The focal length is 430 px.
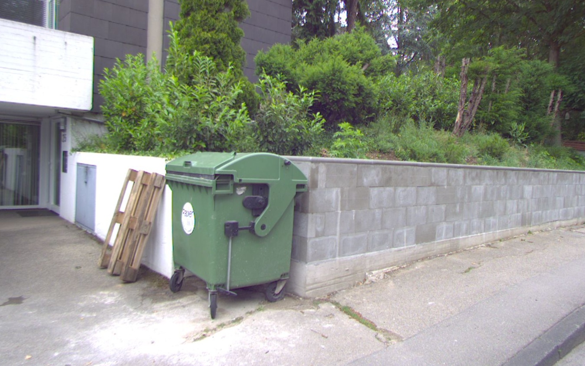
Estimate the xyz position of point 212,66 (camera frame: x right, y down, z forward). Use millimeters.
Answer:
(-1054, -1482, 5686)

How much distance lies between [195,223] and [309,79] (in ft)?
13.7

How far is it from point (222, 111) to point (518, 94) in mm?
10967

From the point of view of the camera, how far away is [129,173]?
17.8ft

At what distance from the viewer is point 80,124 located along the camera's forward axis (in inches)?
334

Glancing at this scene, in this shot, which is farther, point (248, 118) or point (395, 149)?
point (395, 149)

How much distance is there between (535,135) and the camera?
571 inches

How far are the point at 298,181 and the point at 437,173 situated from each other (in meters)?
2.68

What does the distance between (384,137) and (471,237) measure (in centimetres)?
255

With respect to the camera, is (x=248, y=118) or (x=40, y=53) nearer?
(x=248, y=118)

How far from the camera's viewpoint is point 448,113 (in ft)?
45.7

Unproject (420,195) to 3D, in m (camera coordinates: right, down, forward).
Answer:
(1.72, 0.16, 5.77)

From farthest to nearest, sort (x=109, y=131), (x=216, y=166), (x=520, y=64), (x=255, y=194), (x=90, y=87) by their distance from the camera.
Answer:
1. (x=520, y=64)
2. (x=109, y=131)
3. (x=90, y=87)
4. (x=255, y=194)
5. (x=216, y=166)

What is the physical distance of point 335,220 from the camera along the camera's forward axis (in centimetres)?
471

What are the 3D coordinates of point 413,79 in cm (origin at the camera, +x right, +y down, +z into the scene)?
(341, -280, 1211)

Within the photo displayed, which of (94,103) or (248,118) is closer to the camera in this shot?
(248,118)

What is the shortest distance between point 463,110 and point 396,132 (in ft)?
11.1

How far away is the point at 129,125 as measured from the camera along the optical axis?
23.6ft

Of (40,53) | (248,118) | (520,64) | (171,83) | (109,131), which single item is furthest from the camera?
(520,64)

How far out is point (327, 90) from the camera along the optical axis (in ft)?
24.0

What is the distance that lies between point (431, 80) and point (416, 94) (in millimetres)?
1124

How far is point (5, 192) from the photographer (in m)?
9.82

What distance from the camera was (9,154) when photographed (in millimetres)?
9808
